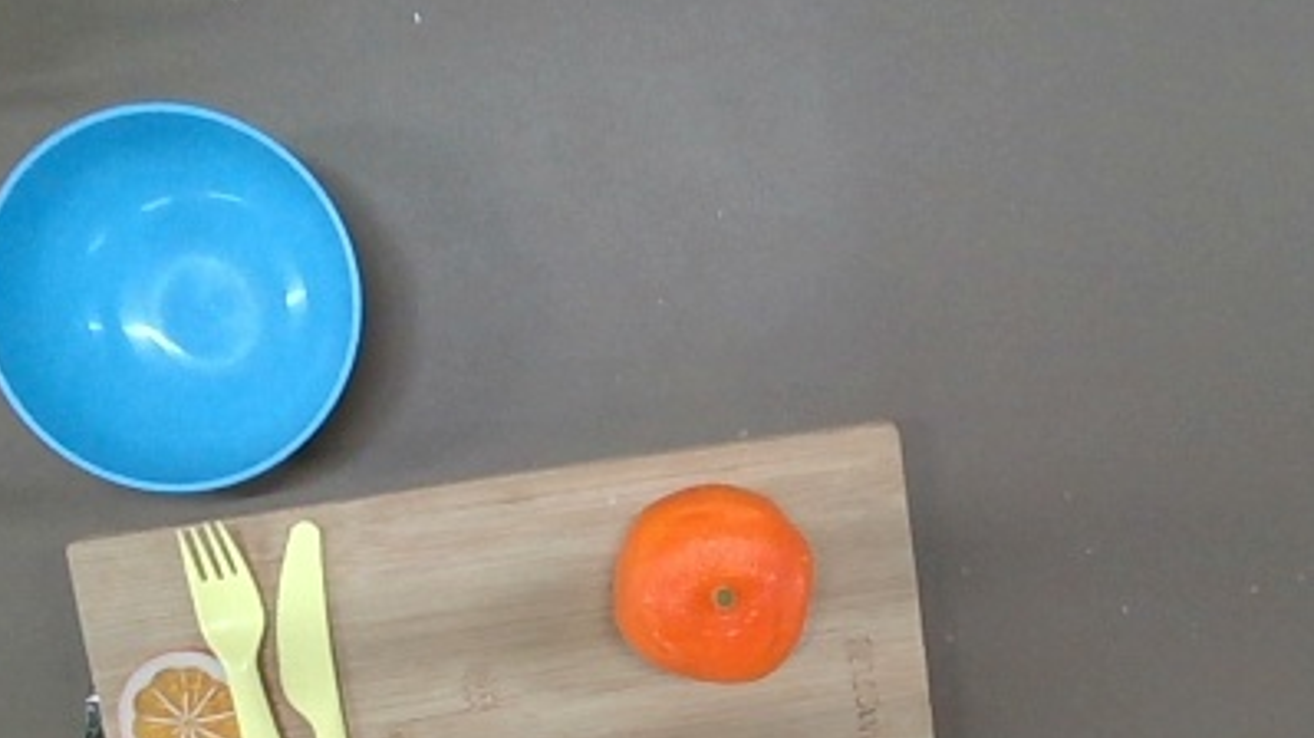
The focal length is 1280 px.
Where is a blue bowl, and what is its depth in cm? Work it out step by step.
Location: (172, 294)
Edges: (167, 103), (167, 492)
Span in pixels = 492 - 103 = 389 px
Real span ≈ 13.5 cm
Depth = focal length · real span / span in pixels = 1280 · 13.5 / 389 = 44.4 cm
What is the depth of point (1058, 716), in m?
0.535
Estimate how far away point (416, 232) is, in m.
0.498
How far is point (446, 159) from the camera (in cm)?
49.5
